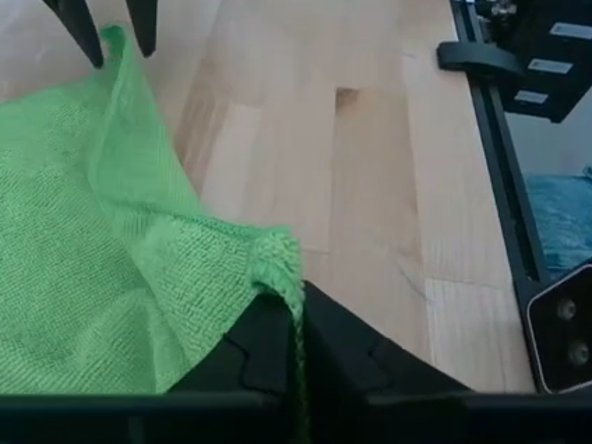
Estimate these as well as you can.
Query: Which object, point column 282, row 379 or point column 56, row 73, has more distance to the camera?
Result: Point column 56, row 73
Query: Which object, point column 10, row 239 or point column 479, row 252, has more distance to the camera?
Result: Point column 479, row 252
Query: Which object, point column 59, row 267 or point column 455, row 23, has more distance to the camera?
Result: Point column 455, row 23
Query: In the actual world, point column 10, row 239 is how far from point column 462, row 243? A rough figure will do.
Result: Roughly 226 mm
